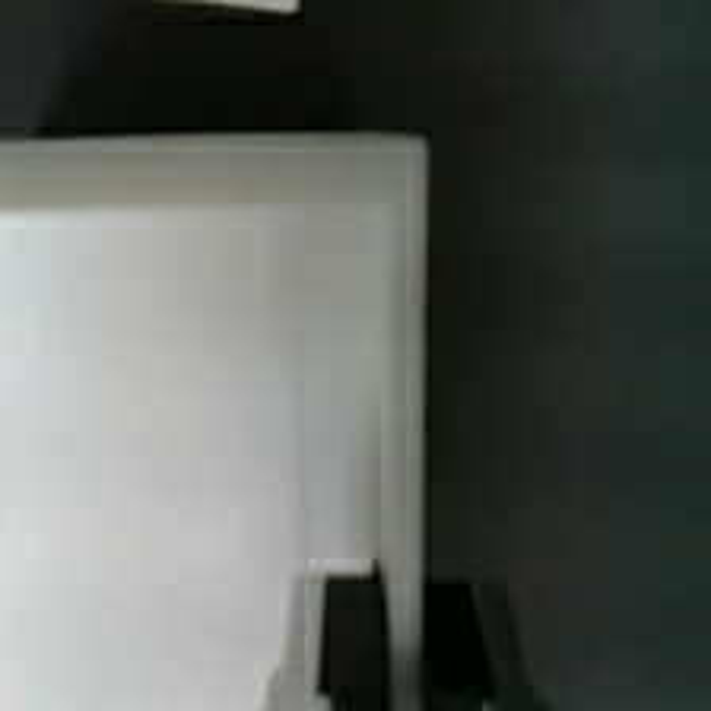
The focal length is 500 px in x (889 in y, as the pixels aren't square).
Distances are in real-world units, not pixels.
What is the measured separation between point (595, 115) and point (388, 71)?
0.076 metres

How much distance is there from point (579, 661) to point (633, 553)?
34 millimetres

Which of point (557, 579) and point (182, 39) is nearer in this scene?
point (182, 39)

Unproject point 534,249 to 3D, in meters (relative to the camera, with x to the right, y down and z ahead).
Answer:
(0.065, -0.021, 0.188)

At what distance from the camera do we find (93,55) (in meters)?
0.168

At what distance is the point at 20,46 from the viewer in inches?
6.54

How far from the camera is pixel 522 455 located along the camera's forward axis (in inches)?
7.82

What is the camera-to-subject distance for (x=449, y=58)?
176 millimetres

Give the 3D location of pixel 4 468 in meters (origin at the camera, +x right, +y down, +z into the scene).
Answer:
(-0.099, 0.018, 0.139)

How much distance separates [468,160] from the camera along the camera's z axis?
0.181 m

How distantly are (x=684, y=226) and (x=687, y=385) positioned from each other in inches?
1.42

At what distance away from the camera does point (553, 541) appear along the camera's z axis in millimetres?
204

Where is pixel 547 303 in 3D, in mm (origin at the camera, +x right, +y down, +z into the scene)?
(71, -10, 191)

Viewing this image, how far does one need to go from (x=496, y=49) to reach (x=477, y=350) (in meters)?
0.062

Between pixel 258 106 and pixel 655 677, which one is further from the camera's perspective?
pixel 655 677

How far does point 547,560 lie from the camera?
8.08 inches

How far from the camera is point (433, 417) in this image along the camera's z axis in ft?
0.630

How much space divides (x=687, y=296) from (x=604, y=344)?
33 mm

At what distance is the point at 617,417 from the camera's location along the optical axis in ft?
0.654

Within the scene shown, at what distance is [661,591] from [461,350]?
0.106 meters
